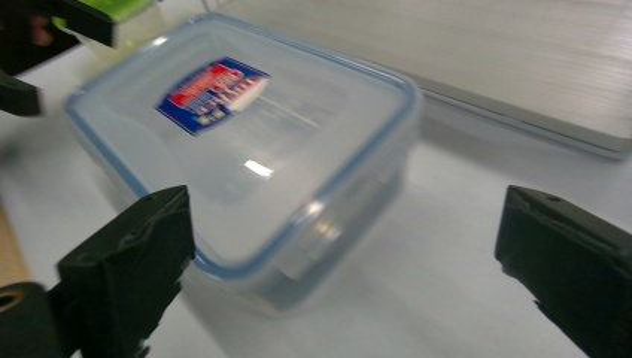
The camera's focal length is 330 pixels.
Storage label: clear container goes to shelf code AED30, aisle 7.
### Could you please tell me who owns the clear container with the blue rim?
I can't tell from the photo

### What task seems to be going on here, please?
Reaching towards a plastic container

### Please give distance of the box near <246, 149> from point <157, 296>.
I'd say 8.7 cm.

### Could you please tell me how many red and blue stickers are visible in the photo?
There is one red and blue sticker.

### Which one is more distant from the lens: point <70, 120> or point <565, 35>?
I'd go with point <565, 35>.

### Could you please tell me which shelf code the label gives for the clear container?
The label gives the shelf code AED30.

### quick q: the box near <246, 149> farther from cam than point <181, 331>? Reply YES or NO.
NO

